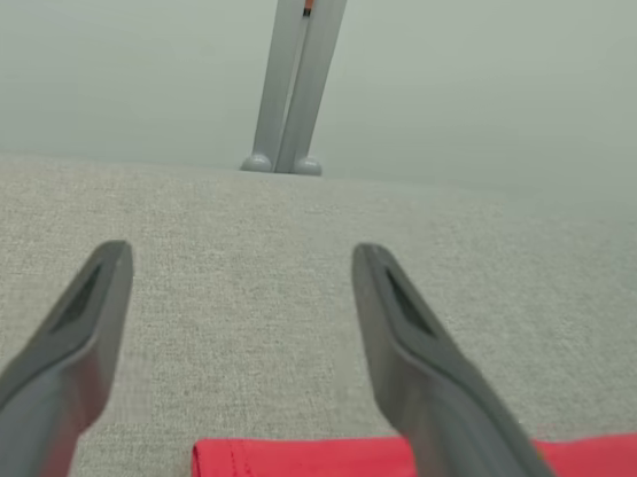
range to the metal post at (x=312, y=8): 645 millimetres
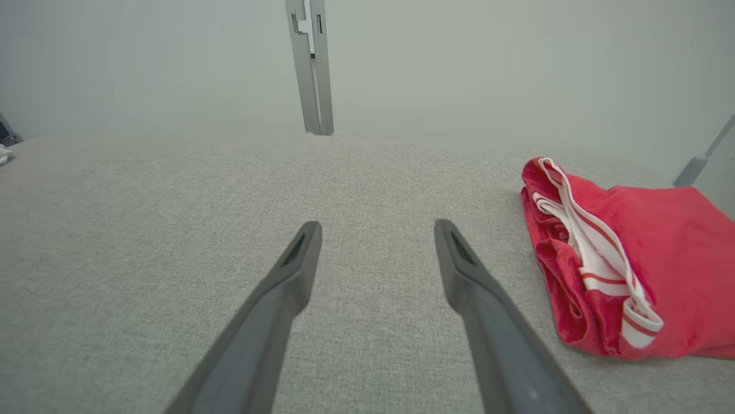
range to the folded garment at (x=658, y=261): 185 millimetres
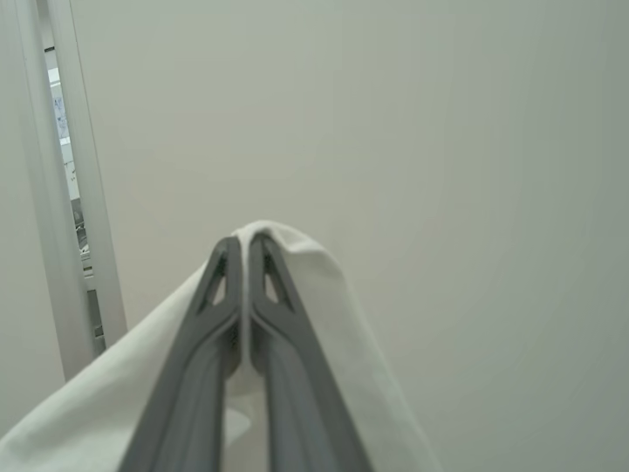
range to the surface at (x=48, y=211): 463 millimetres
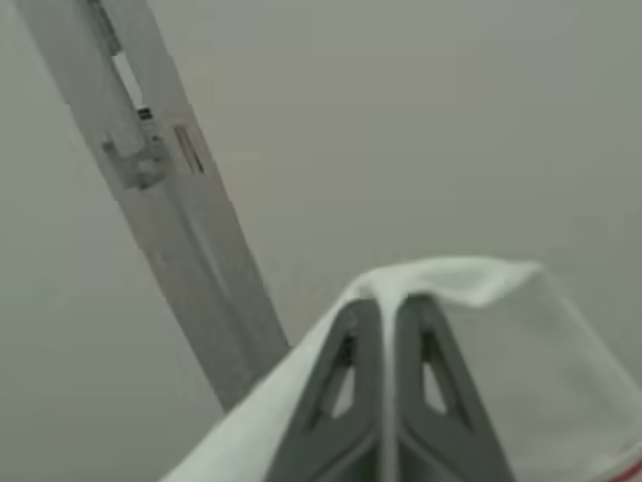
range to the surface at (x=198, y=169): 502 millimetres
